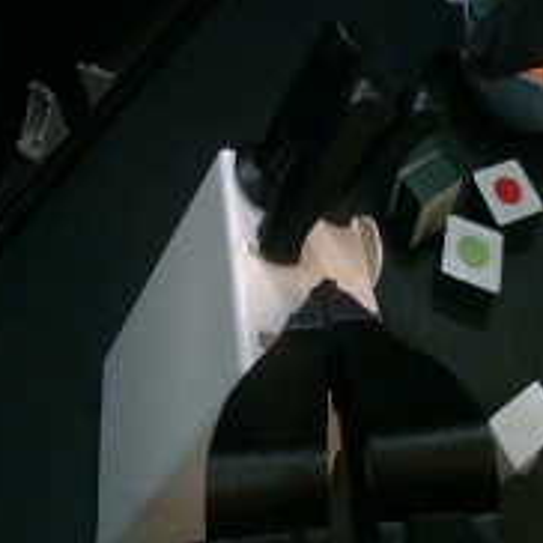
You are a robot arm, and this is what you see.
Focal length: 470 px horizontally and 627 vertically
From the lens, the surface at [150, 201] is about 31.8 cm away.
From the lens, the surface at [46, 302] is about 28.9 cm away.
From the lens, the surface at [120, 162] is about 33.2 cm away.
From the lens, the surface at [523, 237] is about 30.2 cm away.
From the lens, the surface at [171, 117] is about 35.0 cm away.
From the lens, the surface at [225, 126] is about 34.7 cm away.
